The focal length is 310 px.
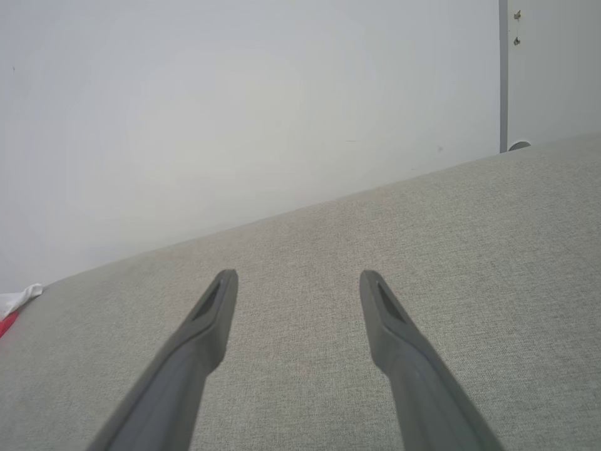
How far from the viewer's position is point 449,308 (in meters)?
0.23

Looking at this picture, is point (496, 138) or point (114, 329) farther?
point (496, 138)

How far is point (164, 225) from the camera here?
2.148ft

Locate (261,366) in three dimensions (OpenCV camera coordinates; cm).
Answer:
(-2.9, 10.8, 23.9)

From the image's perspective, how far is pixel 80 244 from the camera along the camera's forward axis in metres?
0.69

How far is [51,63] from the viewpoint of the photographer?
19.89 inches

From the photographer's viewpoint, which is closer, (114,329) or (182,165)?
(114,329)

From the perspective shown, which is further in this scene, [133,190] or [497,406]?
[133,190]

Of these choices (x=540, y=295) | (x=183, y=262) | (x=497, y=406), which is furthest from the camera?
(x=183, y=262)

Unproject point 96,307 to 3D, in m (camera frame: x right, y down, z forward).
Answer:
(-0.270, 0.109, 0.406)

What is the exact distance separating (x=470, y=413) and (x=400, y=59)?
0.54m

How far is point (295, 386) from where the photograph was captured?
0.715 feet

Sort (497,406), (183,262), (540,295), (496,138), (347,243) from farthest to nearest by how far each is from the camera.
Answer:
(496,138) → (183,262) → (347,243) → (540,295) → (497,406)

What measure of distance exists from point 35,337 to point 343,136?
1.801 ft

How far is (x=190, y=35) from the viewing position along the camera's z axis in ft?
1.58

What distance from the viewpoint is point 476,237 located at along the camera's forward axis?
0.27 m

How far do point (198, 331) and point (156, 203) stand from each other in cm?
61.4

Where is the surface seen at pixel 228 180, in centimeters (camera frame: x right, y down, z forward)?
(-13.7, -8.6, 59.9)

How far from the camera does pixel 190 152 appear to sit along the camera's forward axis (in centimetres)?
57.5

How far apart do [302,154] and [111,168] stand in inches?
14.56

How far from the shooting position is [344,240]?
330 millimetres

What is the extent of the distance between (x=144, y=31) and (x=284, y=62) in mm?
225

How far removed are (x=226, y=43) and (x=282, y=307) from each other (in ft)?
1.40
